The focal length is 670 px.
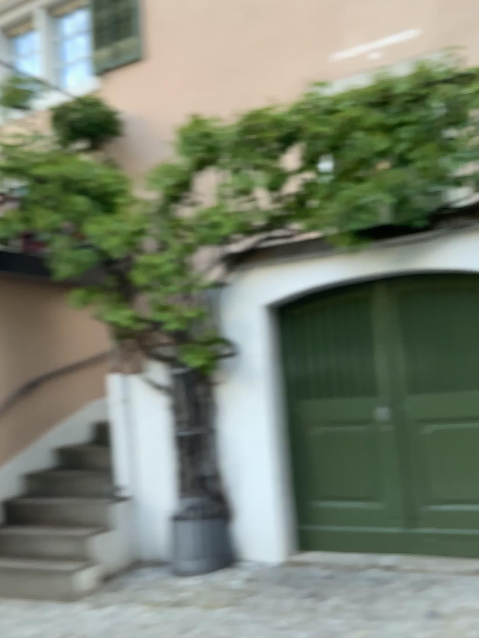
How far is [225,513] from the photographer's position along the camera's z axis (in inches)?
193

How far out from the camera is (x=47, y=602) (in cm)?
457

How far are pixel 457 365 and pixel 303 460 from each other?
129 cm

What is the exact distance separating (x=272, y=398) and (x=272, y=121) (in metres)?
1.98

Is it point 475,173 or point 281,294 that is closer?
point 475,173

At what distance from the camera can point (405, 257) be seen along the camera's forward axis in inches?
174

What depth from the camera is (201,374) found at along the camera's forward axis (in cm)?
498

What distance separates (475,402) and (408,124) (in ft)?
6.06

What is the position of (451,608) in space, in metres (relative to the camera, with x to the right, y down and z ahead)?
(1.12, 1.54, 3.55)

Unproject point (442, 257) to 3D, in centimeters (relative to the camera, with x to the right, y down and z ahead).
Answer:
(130, -40, 431)

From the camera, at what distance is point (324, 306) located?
15.9ft

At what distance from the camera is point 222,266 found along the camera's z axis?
4978mm

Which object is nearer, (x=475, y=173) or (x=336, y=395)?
(x=475, y=173)

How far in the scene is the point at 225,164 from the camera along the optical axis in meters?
4.82

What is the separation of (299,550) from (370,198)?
8.24ft

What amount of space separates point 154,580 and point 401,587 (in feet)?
5.66

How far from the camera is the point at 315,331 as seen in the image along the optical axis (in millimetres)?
4877

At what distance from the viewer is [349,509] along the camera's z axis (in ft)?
15.3

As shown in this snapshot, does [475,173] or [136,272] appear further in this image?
[136,272]

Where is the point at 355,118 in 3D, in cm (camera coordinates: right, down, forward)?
(78, -134, 450)

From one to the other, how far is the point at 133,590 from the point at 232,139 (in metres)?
3.23
